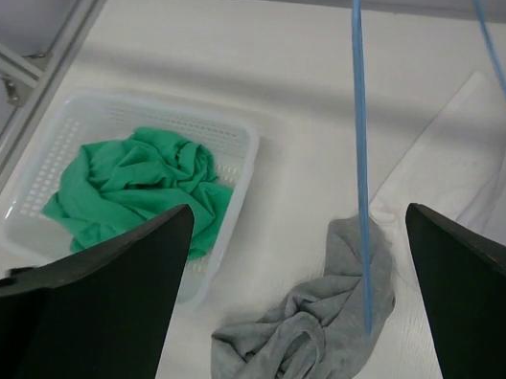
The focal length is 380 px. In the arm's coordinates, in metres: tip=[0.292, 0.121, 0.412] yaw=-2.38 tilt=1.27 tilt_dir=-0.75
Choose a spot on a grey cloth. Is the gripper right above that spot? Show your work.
Grey cloth: pixel (310, 345)
Where the gripper would land: (351, 286)
Offset right in the image ≈ -0.054 m
Offset up in the image ≈ -0.068 m
Image right, in the arm's axes = (cos(yaw), sin(yaw)) = (cos(-2.38), sin(-2.38)) = (-0.724, -0.690)
Image up, in the arm's axes = (-sin(yaw), cos(yaw)) = (0.690, -0.724)
Move = offset right · image right + offset up · image up = -0.054 · (-0.724, -0.690) + (-0.068) · (0.690, -0.724) = (-0.008, 0.086) m
New position = tip + move = (0.292, 0.121) + (-0.008, 0.086) = (0.284, 0.207) m
Distance to move = √((-0.008)² + 0.086²) = 0.086 m
Lined up (within 0.02 m)? 0.086 ≥ 0.02, so no
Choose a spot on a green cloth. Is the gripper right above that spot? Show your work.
Green cloth: pixel (120, 183)
Where the gripper would land: (351, 286)
Offset right in the image ≈ -0.299 m
Offset up in the image ≈ 0.132 m
Image right, in the arm's axes = (cos(yaw), sin(yaw)) = (cos(-2.38), sin(-2.38)) = (-0.724, -0.690)
Image up, in the arm's axes = (-sin(yaw), cos(yaw)) = (0.690, -0.724)
Move = offset right · image right + offset up · image up = -0.299 · (-0.724, -0.690) + 0.132 · (0.690, -0.724) = (0.308, 0.111) m
New position = tip + move = (0.292, 0.121) + (0.308, 0.111) = (0.600, 0.232) m
Distance to move = √(0.308² + 0.111²) = 0.327 m
Lined up (within 0.02 m)? 0.327 ≥ 0.02, so no
